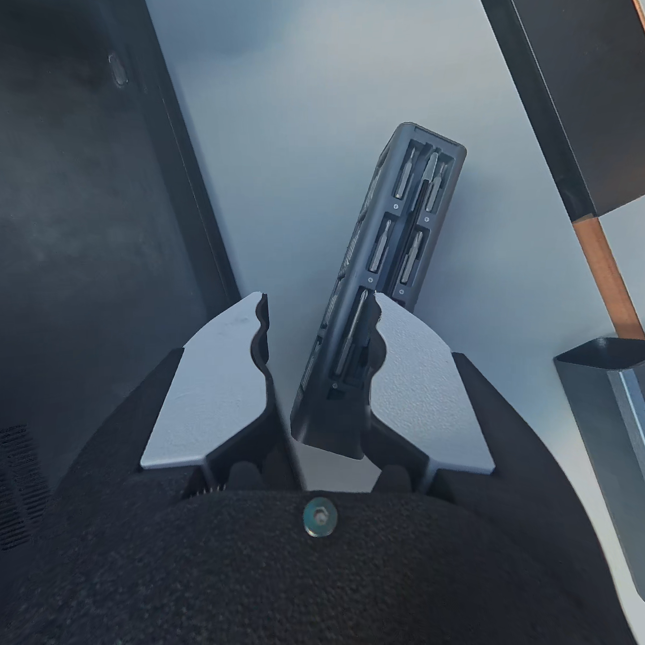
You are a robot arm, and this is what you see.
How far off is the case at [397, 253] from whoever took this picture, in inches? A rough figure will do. That's 6 inches.
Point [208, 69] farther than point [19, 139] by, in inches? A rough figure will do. by 1 inch
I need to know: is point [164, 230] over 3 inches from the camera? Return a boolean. true
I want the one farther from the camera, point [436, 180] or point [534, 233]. Farther: point [534, 233]
